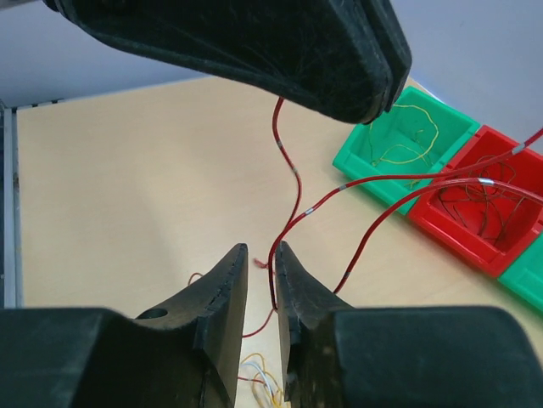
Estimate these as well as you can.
Is the spot at pixel 529,97 nearer than 21 centimetres to the camera or not?
No.
For this image, determine the depth of the spot at pixel 475,147. (Unit: centimeters)
45.5 centimetres.
Estimate how far from the lens the spot at pixel 414,286 is. (Unit: centimeters)
38.9 centimetres.
Give me the range from the camera to the spot at pixel 496,274. (Unit: centimeters)
37.3 centimetres.
